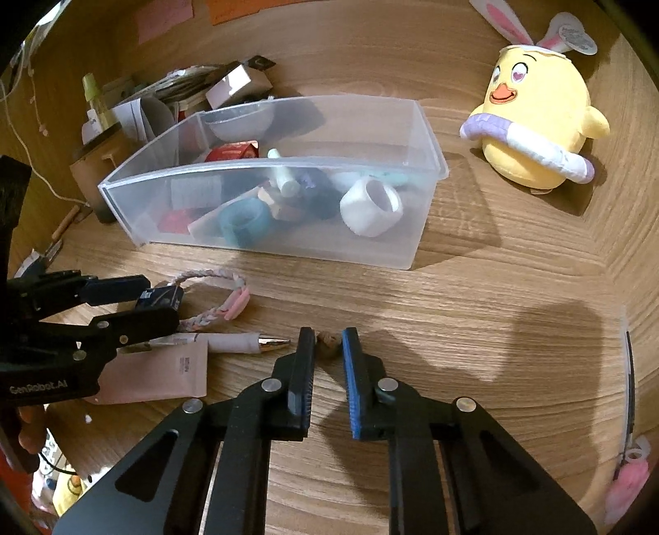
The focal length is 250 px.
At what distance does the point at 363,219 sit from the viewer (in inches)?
5.27

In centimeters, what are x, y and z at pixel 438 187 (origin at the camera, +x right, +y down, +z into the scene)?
(11.0, -8.3, 21.9)

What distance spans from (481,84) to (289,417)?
0.41 meters

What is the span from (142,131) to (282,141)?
0.19 meters

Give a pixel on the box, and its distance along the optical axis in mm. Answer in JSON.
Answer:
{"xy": [158, 296], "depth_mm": 143}

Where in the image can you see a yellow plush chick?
(535, 123)

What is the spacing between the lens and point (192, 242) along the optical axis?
0.19 meters

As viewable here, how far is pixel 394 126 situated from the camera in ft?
0.71

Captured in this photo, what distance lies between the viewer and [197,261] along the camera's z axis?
18.2 centimetres

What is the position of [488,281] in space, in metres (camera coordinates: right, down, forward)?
(0.111, 0.006, 0.147)

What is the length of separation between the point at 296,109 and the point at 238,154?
0.08 m

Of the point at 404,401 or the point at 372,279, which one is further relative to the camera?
the point at 372,279

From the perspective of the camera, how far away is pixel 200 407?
6.3cm

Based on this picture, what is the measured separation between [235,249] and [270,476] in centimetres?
15.3

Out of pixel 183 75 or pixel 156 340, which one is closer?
pixel 156 340

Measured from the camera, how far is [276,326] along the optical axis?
0.14 meters

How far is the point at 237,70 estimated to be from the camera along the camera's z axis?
0.24 m

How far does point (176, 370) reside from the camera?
4.31 inches

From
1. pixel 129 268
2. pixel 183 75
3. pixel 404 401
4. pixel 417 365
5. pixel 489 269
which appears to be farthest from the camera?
pixel 183 75
